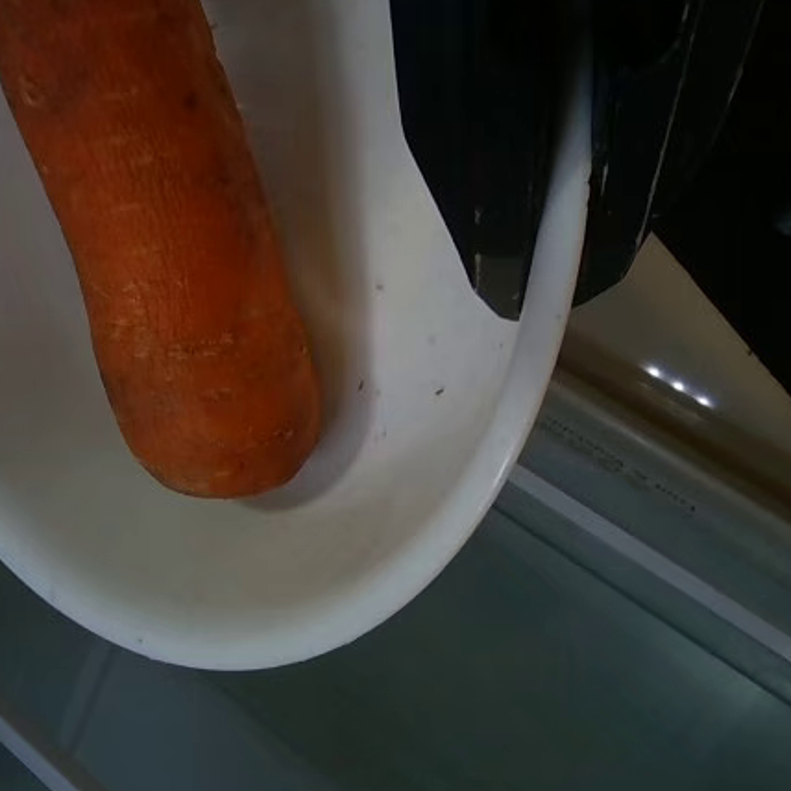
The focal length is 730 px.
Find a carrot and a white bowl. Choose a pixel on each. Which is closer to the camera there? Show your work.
Carrot: at (95, 28), depth ≈ 11.5 cm
White bowl: at (411, 416), depth ≈ 13.7 cm
Compare the depths: 11.5 < 13.7
Closer: carrot
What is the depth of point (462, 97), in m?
0.064
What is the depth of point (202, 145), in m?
0.125
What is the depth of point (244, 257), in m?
0.130
